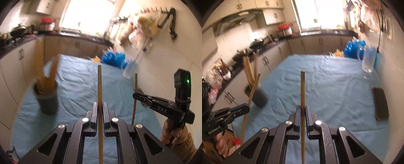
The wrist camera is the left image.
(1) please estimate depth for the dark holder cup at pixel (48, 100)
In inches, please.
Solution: 6.6 inches
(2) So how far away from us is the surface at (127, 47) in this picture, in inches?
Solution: 39.6 inches
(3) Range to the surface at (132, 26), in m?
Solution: 0.699 metres
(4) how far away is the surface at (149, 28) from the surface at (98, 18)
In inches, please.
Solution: 64.5 inches
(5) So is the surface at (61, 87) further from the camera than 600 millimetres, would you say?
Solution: No
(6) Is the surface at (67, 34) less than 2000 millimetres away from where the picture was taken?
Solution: Yes
